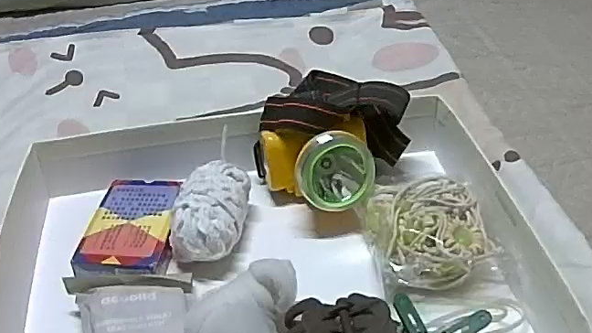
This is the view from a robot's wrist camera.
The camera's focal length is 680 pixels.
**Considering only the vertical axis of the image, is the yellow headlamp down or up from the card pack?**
up

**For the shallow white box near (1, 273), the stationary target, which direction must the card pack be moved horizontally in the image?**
left

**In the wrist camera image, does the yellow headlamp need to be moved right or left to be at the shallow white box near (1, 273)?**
left

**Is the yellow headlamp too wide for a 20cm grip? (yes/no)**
No.

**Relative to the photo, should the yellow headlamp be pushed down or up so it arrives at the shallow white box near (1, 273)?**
down

